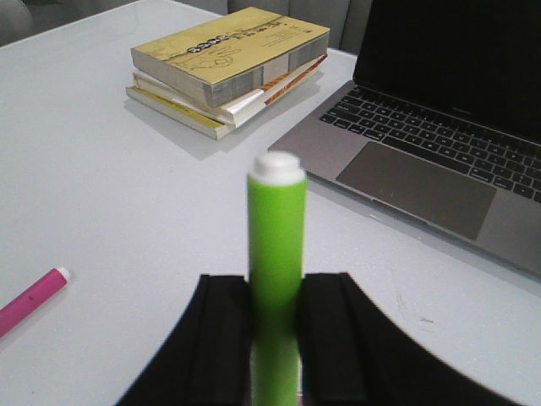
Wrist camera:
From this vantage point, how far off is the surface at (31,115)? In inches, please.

Approx. 20 inches

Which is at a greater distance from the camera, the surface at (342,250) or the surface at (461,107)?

The surface at (461,107)

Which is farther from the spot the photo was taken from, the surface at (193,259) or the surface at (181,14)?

The surface at (181,14)

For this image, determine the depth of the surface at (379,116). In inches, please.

Approx. 20 inches

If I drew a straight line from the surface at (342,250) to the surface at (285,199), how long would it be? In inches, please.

Approx. 11 inches

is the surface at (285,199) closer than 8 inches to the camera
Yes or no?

Yes

